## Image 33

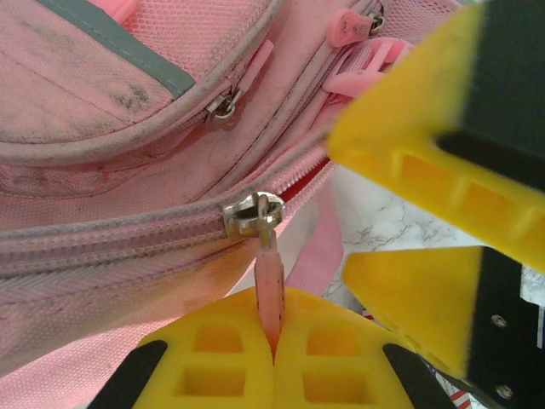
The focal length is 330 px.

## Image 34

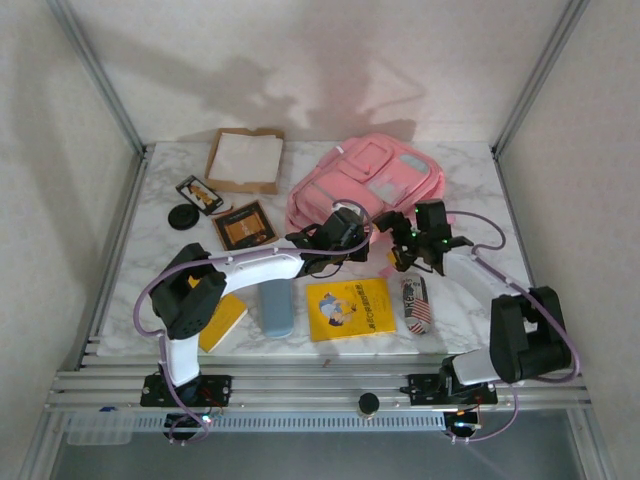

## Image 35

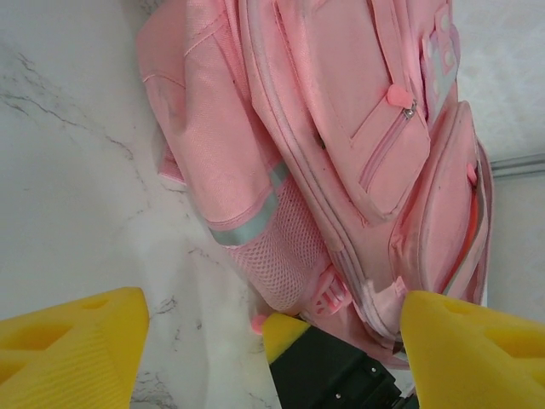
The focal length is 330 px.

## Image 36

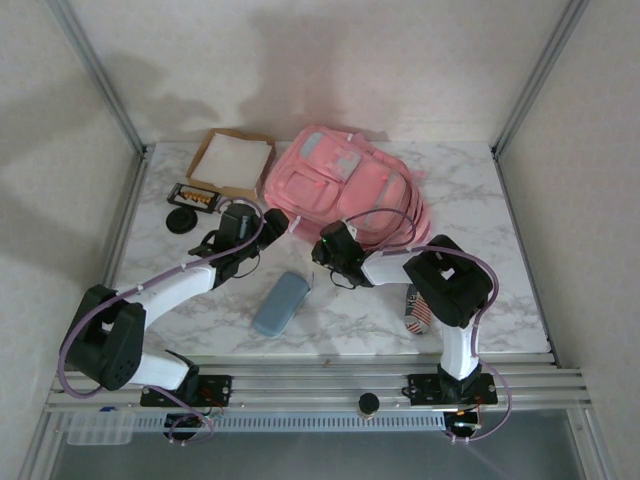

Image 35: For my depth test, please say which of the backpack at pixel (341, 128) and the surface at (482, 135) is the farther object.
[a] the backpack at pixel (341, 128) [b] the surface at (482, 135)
[b] the surface at (482, 135)

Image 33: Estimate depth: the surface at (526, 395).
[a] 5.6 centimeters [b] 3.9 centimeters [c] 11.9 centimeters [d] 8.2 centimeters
[c] 11.9 centimeters

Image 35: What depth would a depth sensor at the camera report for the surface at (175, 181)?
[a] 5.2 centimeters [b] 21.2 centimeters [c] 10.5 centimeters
[b] 21.2 centimeters

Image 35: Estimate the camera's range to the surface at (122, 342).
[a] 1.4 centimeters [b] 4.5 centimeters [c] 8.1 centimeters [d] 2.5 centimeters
[c] 8.1 centimeters

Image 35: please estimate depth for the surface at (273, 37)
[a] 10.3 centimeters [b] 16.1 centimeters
[b] 16.1 centimeters

